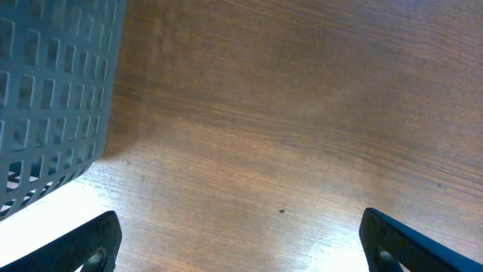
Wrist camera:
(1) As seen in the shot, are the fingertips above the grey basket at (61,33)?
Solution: no
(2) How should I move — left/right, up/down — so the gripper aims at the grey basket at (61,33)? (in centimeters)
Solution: left 16.7 and up 5.9
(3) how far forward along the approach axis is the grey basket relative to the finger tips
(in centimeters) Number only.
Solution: 17.3
